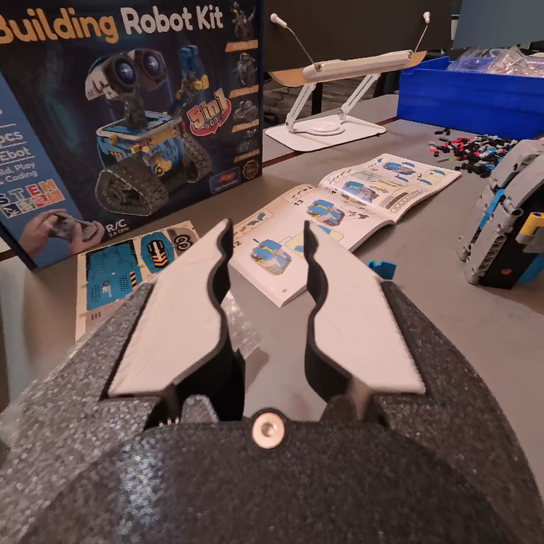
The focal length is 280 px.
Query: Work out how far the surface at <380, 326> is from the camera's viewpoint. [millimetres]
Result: Maybe 79 millimetres.
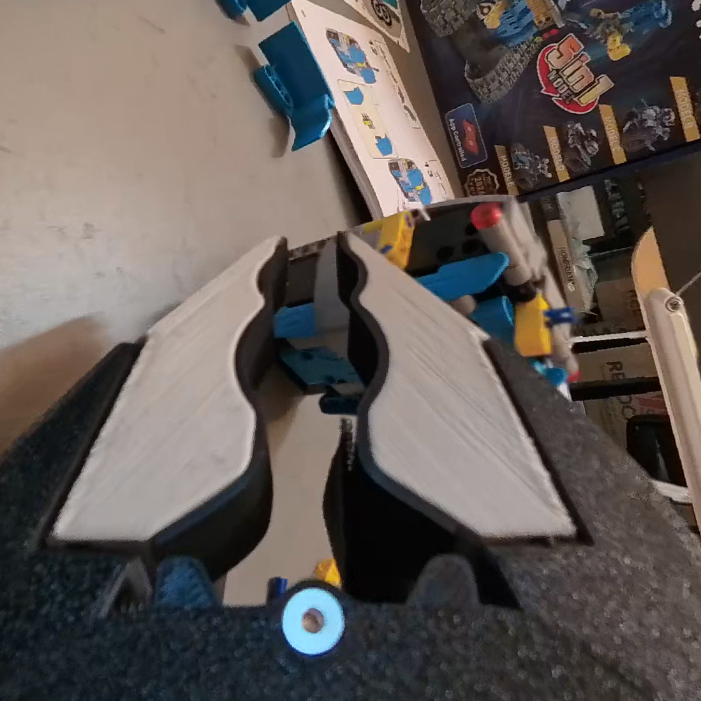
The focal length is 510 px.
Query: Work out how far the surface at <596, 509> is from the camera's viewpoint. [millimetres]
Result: Maybe 71 millimetres.
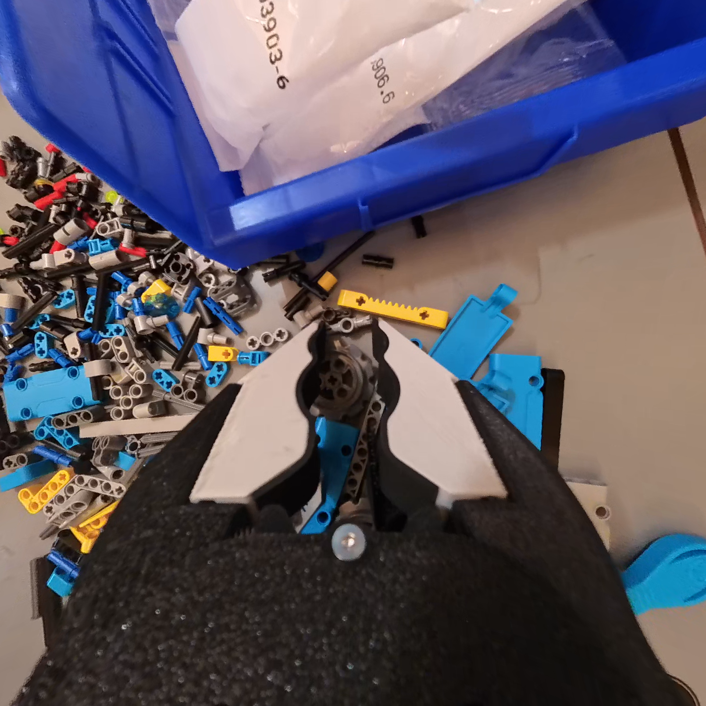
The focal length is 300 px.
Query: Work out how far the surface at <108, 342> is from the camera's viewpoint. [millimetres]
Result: Maybe 162 millimetres.
